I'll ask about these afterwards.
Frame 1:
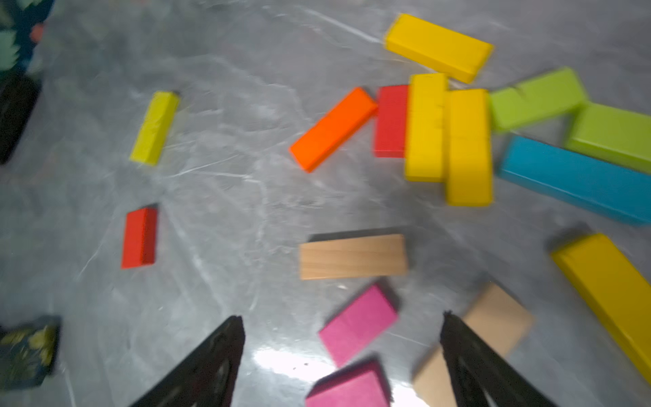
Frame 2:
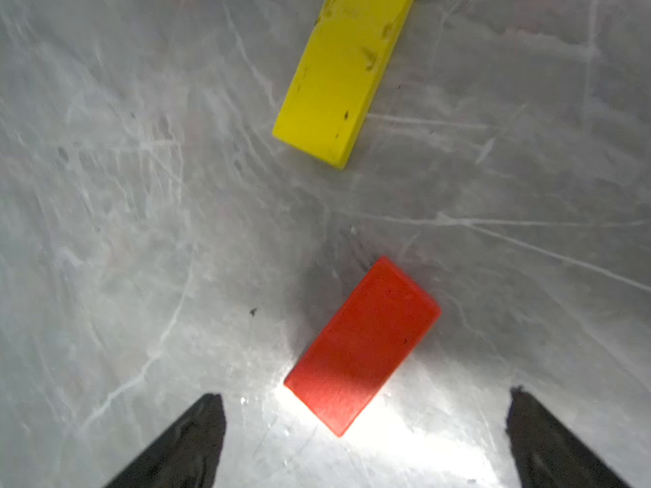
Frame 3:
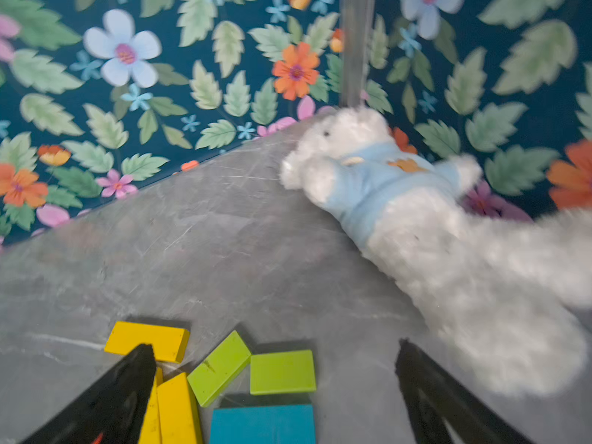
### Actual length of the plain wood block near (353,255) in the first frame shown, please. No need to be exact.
approx. 9 cm

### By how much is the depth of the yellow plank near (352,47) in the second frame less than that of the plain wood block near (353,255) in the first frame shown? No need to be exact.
7 cm

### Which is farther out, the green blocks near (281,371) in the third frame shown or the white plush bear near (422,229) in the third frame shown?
the green blocks

